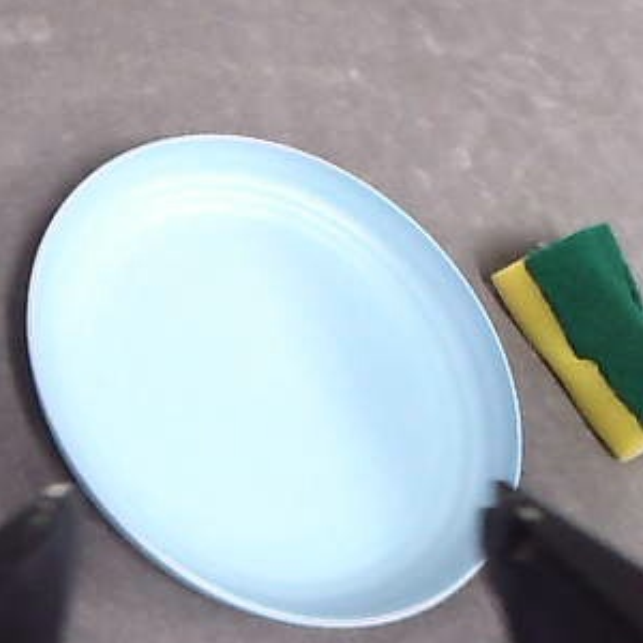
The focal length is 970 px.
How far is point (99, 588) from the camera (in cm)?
30.8
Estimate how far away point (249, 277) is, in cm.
39.8
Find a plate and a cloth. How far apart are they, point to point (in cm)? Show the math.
Plate: pixel (271, 376), depth ≈ 37.7 cm
Cloth: pixel (614, 339), depth ≈ 44.5 cm
Difference across the image ≈ 15.6 cm
Depth difference = 44.5 − 37.7 = 6.8 cm
Straight-line distance = √(difference across the image² + depth difference²) = √(15.6² + 6.8²) = 17.0 cm
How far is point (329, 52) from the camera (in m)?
0.51
